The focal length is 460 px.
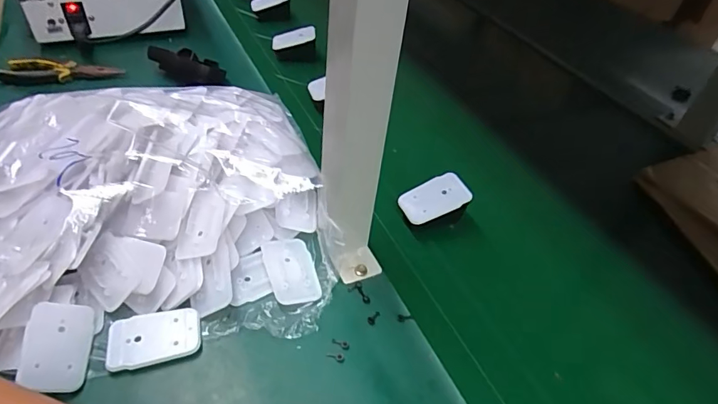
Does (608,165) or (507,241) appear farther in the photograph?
(608,165)

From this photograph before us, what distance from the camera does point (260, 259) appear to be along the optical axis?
424 mm

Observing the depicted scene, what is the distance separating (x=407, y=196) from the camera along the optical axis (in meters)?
0.488

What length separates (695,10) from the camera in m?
1.499

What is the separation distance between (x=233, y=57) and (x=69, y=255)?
48.0 centimetres

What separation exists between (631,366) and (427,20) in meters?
1.150

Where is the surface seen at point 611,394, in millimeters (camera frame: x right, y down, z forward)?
(203, 155, 380)

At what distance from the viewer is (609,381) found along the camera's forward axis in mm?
386

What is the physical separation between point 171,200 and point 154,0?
0.447 m

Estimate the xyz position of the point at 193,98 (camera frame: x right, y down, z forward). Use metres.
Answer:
(-0.172, -0.107, 0.467)

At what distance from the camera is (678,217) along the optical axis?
1.659 feet

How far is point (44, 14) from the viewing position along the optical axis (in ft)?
2.107

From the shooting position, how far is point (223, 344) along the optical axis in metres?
0.369

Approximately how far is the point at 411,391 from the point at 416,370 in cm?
1.7

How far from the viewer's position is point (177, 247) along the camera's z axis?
393 millimetres

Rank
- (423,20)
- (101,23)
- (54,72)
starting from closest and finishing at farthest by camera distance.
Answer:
1. (54,72)
2. (101,23)
3. (423,20)

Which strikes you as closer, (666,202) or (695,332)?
(695,332)

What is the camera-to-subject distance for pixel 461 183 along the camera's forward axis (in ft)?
1.575

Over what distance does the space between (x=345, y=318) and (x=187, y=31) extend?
1.928 feet

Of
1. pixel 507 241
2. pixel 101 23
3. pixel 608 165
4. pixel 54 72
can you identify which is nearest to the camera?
pixel 507 241

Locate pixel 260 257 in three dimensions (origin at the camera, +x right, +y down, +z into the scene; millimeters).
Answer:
(-93, 51, 425)
